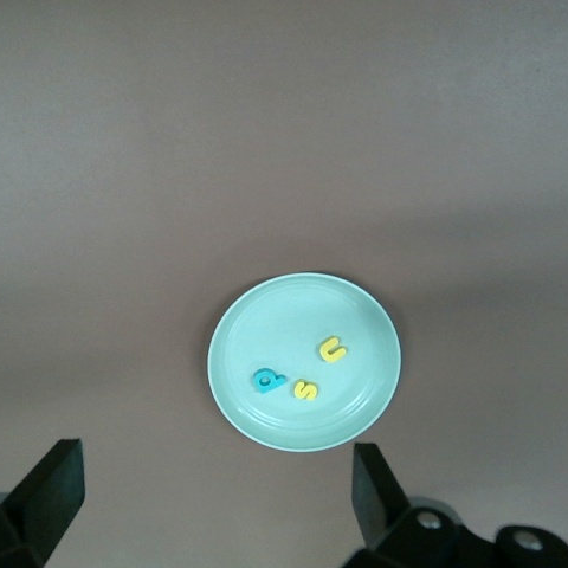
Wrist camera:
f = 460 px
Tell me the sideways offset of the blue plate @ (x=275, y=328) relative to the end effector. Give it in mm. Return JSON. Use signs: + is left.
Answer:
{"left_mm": -37}
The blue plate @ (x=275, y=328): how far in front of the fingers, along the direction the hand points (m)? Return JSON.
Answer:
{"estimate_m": 0.315}
